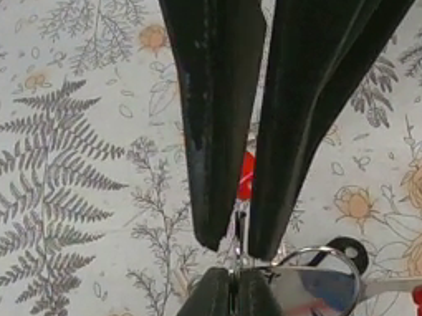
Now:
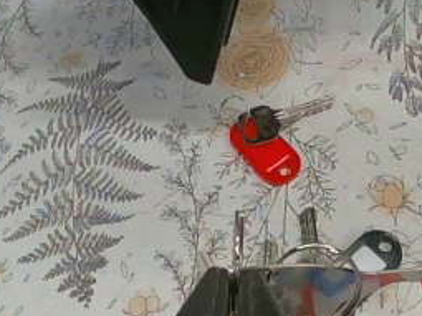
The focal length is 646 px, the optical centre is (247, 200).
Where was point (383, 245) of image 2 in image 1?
[350, 251]
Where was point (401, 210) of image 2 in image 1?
[367, 220]
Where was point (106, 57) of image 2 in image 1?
[71, 76]
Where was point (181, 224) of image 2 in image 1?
[152, 241]
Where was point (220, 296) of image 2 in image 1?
on the gripper
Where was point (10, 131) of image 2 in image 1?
out of view
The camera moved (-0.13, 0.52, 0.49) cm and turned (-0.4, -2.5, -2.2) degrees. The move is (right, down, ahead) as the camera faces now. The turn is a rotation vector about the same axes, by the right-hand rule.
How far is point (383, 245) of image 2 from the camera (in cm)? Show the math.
Same point in image 1: (350, 251)
Lens distortion: small
With the camera's turn undone = (350, 251) rotated by (0.4, 2.5, 2.2) degrees = (377, 251)
Parallax in x = 377 - 383 = -6 px, too small to triangulate
Depth by eye ≈ 29.5 cm
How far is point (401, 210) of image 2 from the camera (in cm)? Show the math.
Same point in image 1: (367, 220)
Lens distortion: small
With the camera's turn undone = (367, 220) rotated by (0.4, 2.5, 2.2) degrees = (396, 221)
Parallax in y = 221 - 210 = 11 px
Pixels from centre = 221 - 200 = 21 px
Depth = (focal length × move down - pixels from centre × move ahead) / parallax = (646 × 0.52 - 21 × 0.49) / 11 = (335.92 - 10.29) / 11 = 325.63 / 11 = 29.6 cm
